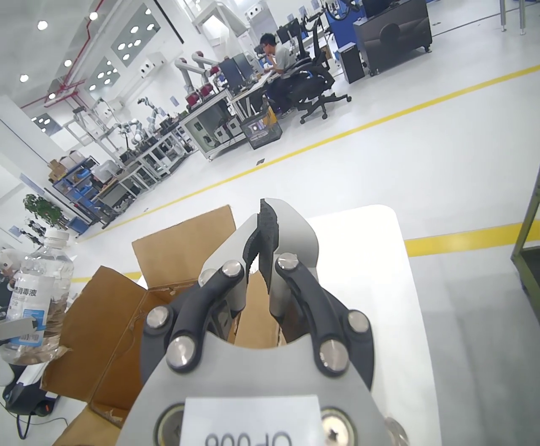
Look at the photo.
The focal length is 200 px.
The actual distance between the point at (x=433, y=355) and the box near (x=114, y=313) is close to 1.008 m.
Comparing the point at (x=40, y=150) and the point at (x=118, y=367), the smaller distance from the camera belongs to the point at (x=118, y=367).
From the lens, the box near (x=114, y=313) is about 0.414 m away.
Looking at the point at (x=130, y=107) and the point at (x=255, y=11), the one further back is the point at (x=130, y=107).
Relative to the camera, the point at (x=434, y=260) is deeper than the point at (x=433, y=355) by 0.205 m.
